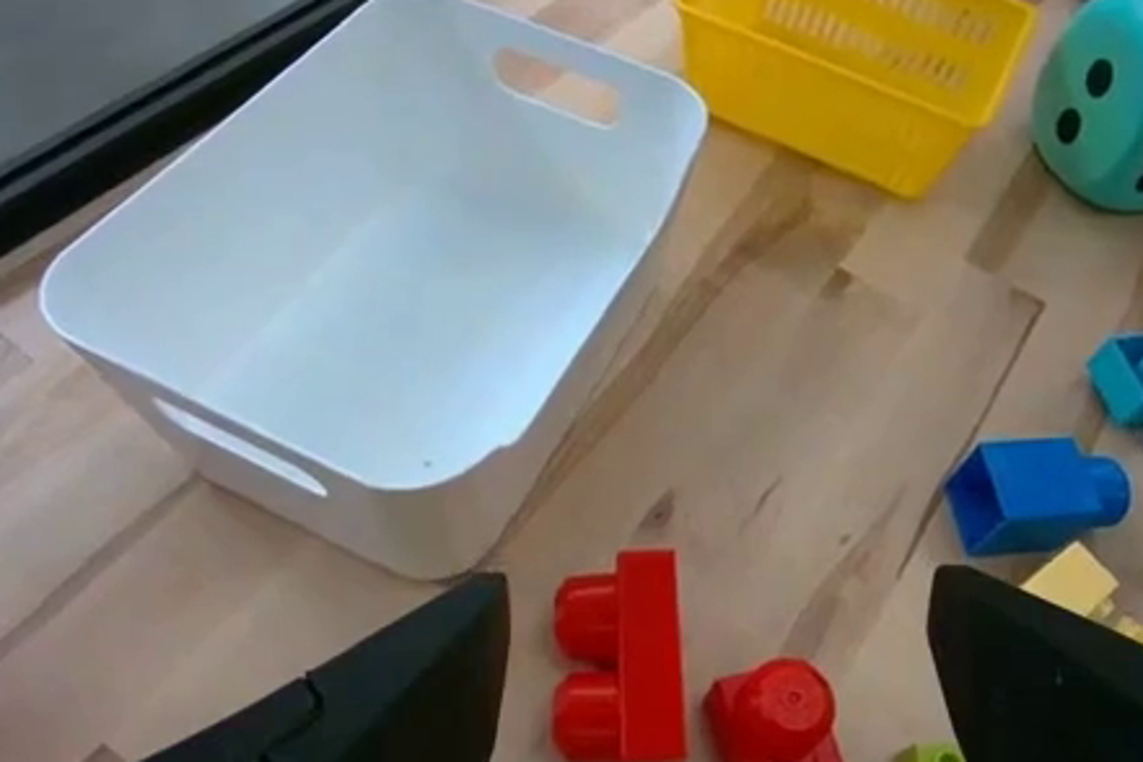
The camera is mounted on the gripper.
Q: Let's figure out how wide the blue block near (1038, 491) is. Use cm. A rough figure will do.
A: About 4 cm across.
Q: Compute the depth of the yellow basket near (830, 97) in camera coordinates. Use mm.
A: Looks like 379 mm.
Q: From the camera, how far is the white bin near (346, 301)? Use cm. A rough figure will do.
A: Somewhere near 34 cm.
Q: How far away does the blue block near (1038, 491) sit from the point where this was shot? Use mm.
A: Looks like 291 mm.
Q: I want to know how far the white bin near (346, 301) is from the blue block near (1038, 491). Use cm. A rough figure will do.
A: The distance is about 27 cm.
